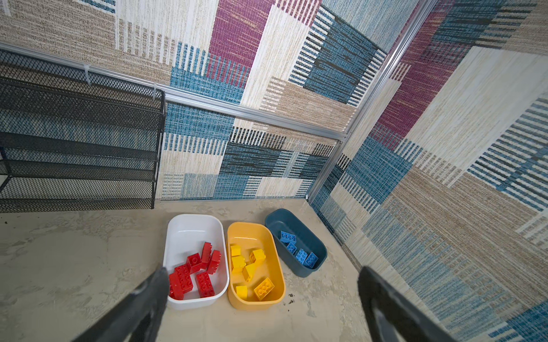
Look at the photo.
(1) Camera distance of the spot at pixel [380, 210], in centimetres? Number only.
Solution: 78.6
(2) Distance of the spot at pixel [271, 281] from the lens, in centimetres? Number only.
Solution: 60.3
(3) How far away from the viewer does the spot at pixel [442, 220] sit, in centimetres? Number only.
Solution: 61.5
